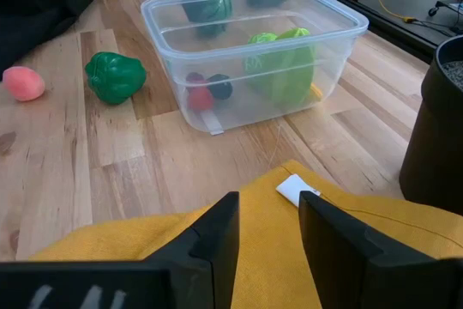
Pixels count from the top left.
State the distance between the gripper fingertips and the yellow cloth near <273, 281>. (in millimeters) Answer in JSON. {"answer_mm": 74}
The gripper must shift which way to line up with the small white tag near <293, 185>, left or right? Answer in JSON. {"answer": "right"}
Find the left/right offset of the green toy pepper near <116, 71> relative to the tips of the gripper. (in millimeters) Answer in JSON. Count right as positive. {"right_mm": -128}
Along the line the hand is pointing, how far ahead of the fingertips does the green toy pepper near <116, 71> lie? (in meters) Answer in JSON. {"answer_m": 0.170}
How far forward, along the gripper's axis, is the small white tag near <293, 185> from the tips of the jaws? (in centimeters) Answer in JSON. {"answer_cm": 7.9}
